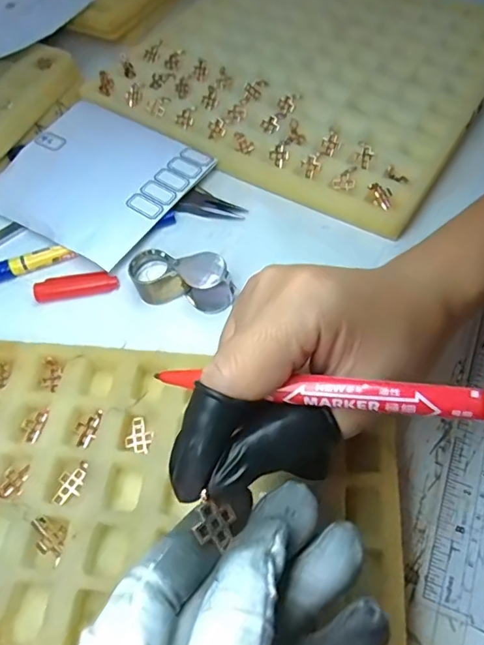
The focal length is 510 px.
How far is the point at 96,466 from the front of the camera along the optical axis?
229mm

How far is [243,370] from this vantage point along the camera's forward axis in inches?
6.14

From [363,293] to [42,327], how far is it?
0.205 m

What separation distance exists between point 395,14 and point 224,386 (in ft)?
1.301

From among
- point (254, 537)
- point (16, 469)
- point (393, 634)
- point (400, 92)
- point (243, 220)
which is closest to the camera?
point (254, 537)

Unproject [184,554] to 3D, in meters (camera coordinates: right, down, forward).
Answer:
(-0.017, 0.070, 0.156)

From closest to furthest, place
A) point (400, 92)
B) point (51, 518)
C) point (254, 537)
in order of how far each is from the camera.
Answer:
point (254, 537)
point (51, 518)
point (400, 92)

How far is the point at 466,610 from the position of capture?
20.3 centimetres

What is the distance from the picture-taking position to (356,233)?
311 millimetres

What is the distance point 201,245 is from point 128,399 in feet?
0.377

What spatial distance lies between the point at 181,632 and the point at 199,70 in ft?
1.208

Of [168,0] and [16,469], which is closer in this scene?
[16,469]

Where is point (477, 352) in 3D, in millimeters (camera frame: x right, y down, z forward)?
(124, 16, 263)

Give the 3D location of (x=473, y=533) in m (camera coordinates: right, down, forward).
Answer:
(0.100, 0.091, 0.218)

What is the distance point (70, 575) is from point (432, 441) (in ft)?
0.547

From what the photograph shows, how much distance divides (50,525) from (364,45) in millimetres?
391

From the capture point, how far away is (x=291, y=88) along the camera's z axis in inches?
14.62

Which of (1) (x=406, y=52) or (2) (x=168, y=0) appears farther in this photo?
(2) (x=168, y=0)

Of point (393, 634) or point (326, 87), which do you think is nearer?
point (393, 634)

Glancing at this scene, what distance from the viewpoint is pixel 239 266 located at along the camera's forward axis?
0.305m

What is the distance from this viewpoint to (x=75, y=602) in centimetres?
20.1

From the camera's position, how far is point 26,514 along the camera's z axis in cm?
21.9

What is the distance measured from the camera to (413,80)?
1.215 ft
